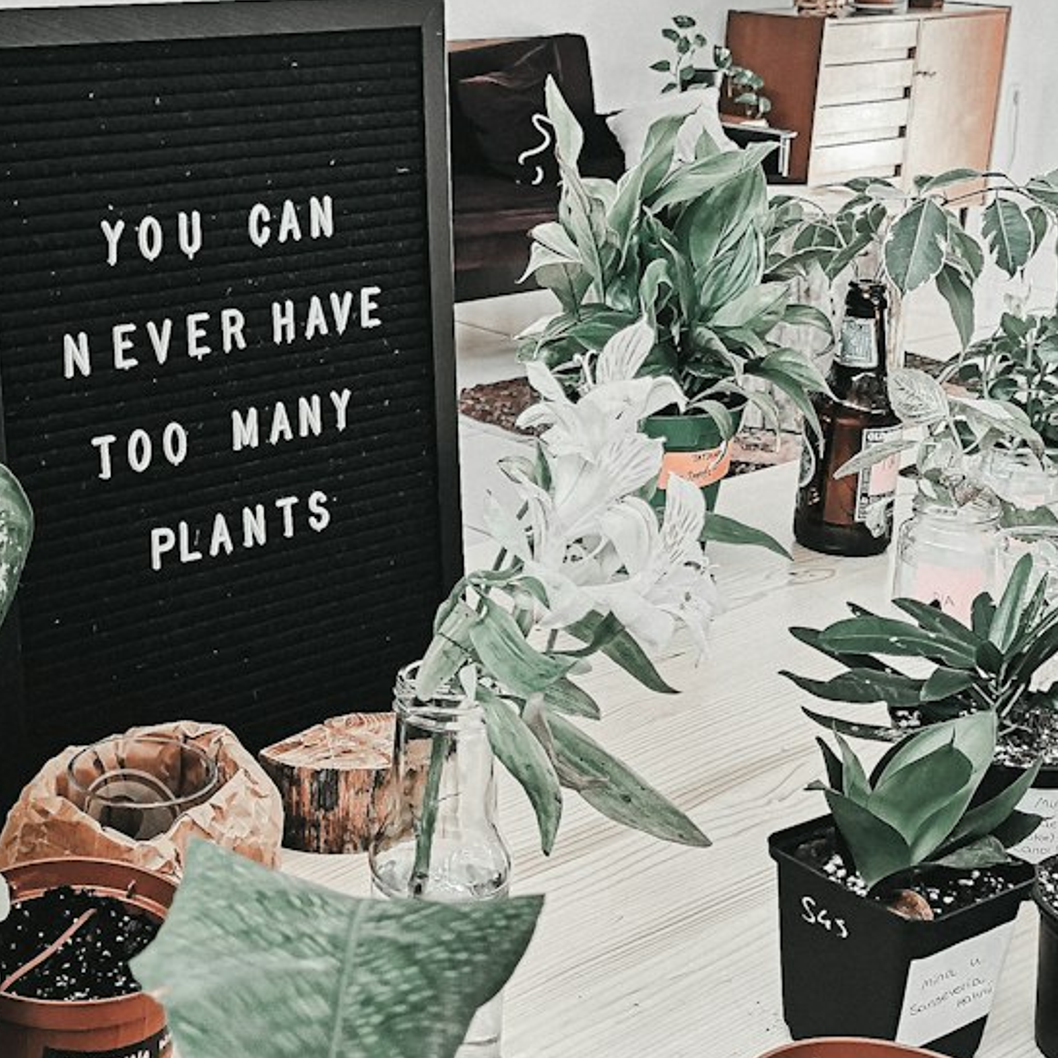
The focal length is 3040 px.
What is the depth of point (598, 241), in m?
1.941
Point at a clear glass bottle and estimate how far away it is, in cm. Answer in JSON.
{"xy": [443, 847], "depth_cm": 141.1}
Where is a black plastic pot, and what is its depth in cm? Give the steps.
Position in the image: (882, 958)
Opposite edges: (777, 911), (989, 996)
Apparent size = sqrt((989 - 777)**2 + (996 - 911)**2) = 228 px
Actual size ~ 10.8 cm
Distance = focal length * actual size / apparent size = 3040 * 10.8 / 228 = 144.0 cm
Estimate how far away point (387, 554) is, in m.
1.849
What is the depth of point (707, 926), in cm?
159.9
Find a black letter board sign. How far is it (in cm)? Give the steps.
Position in the image: (198, 358)
Opposite edges: (191, 8), (212, 719)
Apparent size = sqrt((212 - 191)**2 + (719 - 8)**2) = 711 px
Actual size ~ 40.1 cm
Distance = focal length * actual size / apparent size = 3040 * 40.1 / 711 = 171.5 cm
